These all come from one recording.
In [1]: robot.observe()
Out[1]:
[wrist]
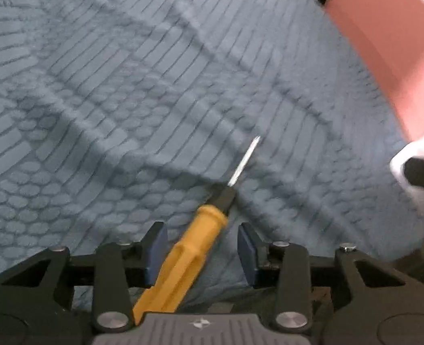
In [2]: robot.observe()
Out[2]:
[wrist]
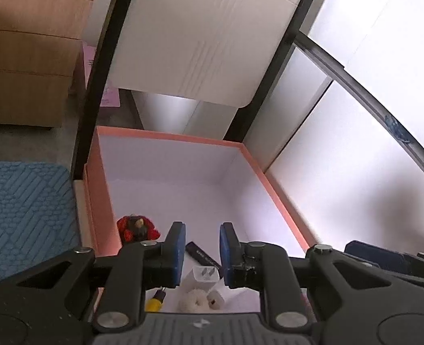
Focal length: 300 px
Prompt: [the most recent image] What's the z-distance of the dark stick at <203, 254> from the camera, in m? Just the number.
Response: 0.495

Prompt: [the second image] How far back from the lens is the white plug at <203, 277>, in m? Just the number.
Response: 0.422

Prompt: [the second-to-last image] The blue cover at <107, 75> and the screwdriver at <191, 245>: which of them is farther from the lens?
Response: blue cover

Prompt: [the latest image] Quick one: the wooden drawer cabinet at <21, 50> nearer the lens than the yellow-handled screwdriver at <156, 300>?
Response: no

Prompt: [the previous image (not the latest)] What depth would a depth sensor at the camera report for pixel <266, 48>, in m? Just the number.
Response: 0.281

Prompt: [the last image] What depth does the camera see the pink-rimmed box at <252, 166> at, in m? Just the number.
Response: 0.581

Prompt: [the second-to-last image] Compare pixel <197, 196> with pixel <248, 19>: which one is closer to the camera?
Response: pixel <197, 196>

